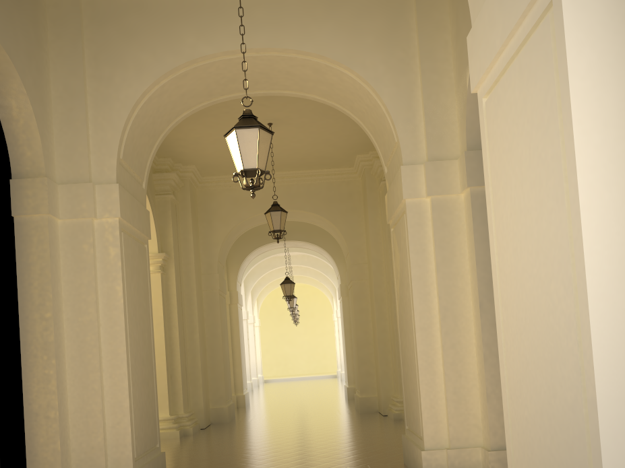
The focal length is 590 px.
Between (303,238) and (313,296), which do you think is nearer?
(303,238)

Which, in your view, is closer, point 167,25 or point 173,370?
point 167,25

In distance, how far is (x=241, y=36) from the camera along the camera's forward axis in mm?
7979

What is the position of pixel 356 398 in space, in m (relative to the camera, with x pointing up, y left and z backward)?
(-4.54, -1.23, -15.86)

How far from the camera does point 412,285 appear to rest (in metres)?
7.38

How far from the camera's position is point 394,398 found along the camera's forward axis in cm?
1376

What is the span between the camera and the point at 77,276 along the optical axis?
7.25 metres

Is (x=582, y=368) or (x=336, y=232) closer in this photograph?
(x=582, y=368)

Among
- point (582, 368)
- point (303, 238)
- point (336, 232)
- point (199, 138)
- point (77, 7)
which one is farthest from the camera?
point (303, 238)

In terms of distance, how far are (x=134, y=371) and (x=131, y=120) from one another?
3.23 metres

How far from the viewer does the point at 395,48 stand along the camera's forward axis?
798 centimetres

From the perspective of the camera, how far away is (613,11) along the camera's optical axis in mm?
3146

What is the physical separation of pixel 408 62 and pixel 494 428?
4.69 m

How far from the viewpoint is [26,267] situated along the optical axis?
22.9 feet

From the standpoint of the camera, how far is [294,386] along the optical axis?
29.2 metres

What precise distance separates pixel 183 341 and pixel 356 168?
6374 mm

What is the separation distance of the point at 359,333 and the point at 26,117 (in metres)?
10.5

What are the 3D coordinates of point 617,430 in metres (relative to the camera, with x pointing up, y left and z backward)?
(-0.94, -1.48, -2.73)

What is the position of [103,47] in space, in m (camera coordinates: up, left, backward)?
(2.31, 2.63, -7.93)

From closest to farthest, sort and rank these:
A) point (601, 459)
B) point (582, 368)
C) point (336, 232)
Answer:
point (601, 459), point (582, 368), point (336, 232)

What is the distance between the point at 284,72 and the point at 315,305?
34544 mm

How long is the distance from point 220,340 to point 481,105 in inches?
484

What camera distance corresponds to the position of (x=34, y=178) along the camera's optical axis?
7124 millimetres
